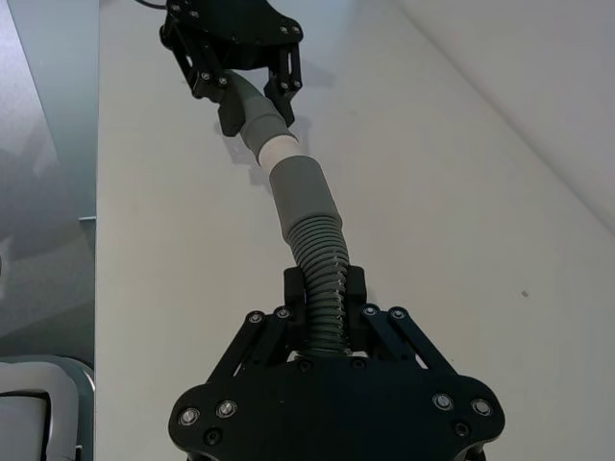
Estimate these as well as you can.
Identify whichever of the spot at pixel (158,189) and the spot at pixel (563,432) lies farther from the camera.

spot at pixel (158,189)

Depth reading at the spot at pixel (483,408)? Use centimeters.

10.2

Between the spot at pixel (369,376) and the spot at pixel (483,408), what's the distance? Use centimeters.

3.2

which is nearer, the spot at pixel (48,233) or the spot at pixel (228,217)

spot at pixel (228,217)

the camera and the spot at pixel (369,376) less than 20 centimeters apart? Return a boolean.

true

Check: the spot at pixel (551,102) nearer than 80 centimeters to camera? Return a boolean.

true

